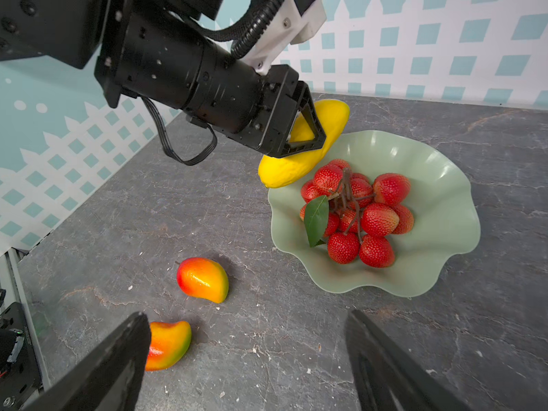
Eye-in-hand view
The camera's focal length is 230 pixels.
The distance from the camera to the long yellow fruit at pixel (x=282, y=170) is 26.7 cm.
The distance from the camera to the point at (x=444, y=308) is 27.6 cm.
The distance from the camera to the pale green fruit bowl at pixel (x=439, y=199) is 29.9 cm.
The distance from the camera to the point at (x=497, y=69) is 41.9 cm.
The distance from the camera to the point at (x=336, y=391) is 25.0 cm.
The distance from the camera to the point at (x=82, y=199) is 60.3 cm.
